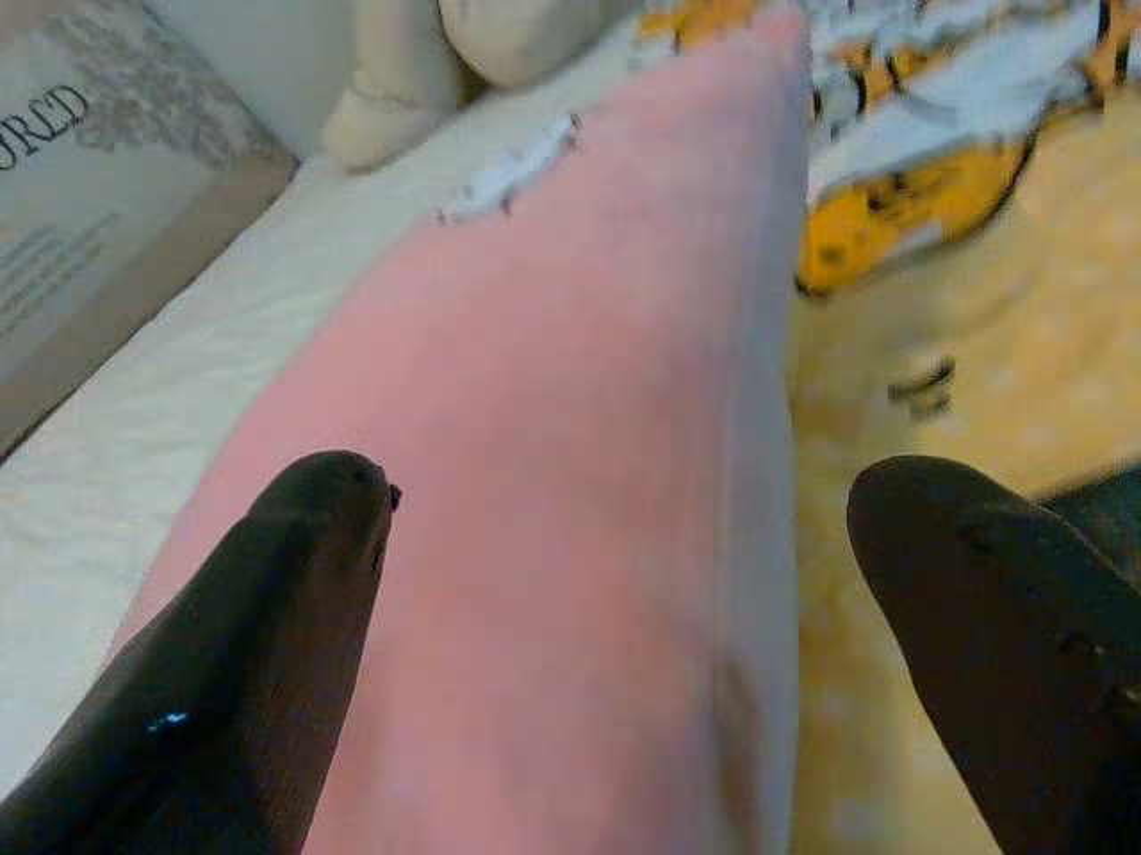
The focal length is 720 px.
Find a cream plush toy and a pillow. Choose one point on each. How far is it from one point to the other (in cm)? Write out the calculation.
Cream plush toy: at (425, 52), depth ≈ 104.0 cm
Pillow: at (553, 364), depth ≈ 18.5 cm
Offset across the image ≈ 56.2 cm
Depth offset = 104.0 - 18.5 = 85.5 cm
Distance = √(offset across the image² + depth offset²) = √(56.2² + 85.5²) = 102.3 cm
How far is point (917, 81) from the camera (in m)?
0.486
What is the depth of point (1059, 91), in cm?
39.9
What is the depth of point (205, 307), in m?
0.996
